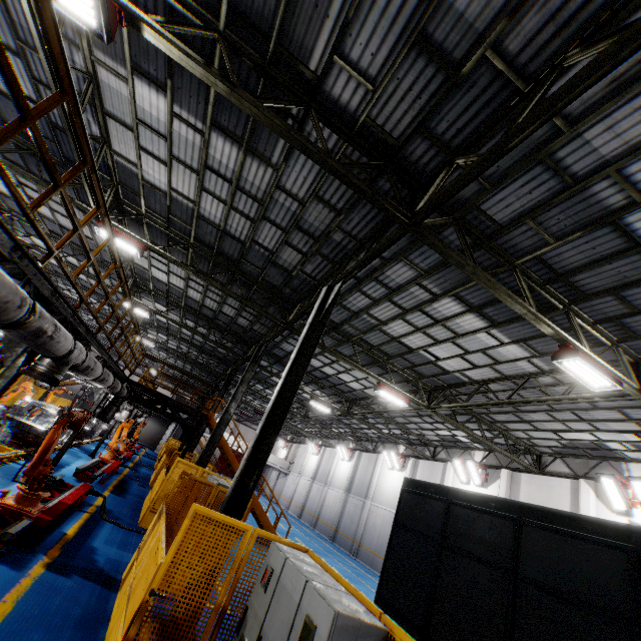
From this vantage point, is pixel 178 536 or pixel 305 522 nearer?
pixel 178 536

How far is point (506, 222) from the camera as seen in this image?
6.80 m

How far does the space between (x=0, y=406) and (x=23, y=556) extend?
172 inches

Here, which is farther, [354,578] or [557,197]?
[354,578]

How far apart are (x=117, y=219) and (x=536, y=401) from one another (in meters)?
16.5

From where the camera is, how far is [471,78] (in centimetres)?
500

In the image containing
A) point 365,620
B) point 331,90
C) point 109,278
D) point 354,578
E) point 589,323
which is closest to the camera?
point 365,620

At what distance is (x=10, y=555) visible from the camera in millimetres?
5934

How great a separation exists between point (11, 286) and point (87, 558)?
698 centimetres

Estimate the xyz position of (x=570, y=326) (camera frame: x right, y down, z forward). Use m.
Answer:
(6.70, 0.15, 8.59)

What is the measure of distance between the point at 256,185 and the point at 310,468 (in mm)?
37214

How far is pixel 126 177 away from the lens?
10508 mm

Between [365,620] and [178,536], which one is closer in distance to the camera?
[365,620]

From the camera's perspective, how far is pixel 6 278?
10.6ft

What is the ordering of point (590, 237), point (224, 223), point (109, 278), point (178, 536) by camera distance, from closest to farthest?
point (178, 536) → point (590, 237) → point (224, 223) → point (109, 278)

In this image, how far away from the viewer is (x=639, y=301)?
23.6 ft

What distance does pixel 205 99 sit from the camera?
7.04 meters

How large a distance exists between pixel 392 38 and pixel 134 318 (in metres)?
9.86

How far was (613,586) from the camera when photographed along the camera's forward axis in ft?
17.3

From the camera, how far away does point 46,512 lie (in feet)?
22.1

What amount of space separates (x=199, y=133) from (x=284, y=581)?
899cm

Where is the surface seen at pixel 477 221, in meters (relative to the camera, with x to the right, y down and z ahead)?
(3.44, -2.17, 7.04)

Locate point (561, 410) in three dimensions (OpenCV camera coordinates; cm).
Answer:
(935, 348, 1244)
